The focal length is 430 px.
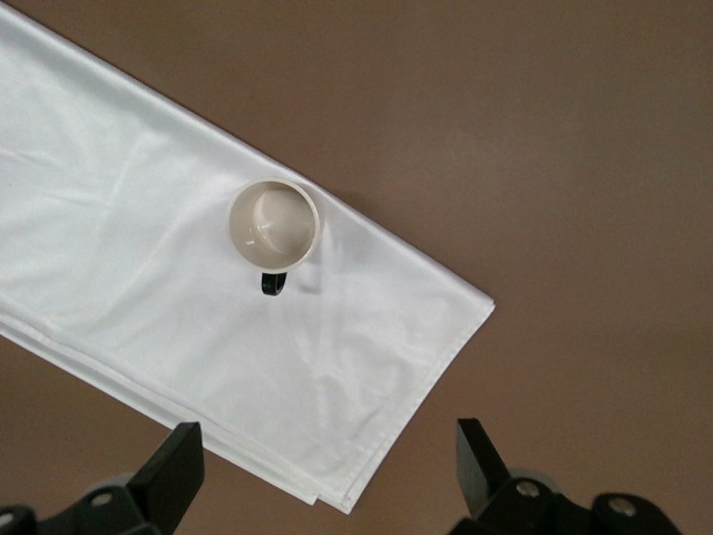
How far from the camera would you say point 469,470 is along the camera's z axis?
0.132 m

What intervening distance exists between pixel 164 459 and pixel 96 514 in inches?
0.95

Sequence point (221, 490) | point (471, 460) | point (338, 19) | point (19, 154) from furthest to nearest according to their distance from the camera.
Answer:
point (221, 490)
point (19, 154)
point (338, 19)
point (471, 460)

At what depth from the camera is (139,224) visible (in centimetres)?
51.2

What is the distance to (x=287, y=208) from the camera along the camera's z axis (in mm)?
502

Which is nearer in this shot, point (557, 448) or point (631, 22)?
point (631, 22)

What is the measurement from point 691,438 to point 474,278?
0.344 metres

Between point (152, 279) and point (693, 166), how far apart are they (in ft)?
2.110

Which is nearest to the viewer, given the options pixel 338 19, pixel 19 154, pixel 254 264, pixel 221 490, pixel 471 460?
pixel 471 460

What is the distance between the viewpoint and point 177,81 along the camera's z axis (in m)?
0.486

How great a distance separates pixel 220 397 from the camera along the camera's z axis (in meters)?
0.544

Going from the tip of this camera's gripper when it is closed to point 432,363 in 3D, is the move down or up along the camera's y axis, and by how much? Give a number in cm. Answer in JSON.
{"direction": "down", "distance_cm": 5.6}

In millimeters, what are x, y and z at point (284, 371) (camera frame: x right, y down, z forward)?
(-93, 127, 536)

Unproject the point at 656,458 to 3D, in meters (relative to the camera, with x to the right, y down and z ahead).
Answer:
(0.376, 0.239, 0.539)

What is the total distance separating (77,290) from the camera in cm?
52.8

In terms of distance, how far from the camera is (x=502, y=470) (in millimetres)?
116

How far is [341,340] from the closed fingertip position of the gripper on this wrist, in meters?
0.364

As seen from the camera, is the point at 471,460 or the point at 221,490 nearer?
the point at 471,460

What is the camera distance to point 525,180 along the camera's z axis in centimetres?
49.0

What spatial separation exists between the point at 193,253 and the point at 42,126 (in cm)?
22.5

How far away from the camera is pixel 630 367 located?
521mm

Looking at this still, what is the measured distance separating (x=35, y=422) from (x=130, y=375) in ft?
0.501

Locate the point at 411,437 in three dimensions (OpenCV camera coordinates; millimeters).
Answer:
(67, 214, 546)

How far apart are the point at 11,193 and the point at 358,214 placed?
1.363ft

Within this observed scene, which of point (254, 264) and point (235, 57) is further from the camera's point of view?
point (235, 57)

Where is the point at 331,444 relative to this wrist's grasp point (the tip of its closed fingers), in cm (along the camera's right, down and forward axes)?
(-2.5, 16.4, 38.6)

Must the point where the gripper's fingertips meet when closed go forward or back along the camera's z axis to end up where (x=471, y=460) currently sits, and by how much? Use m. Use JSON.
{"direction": "back", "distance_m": 0.037}
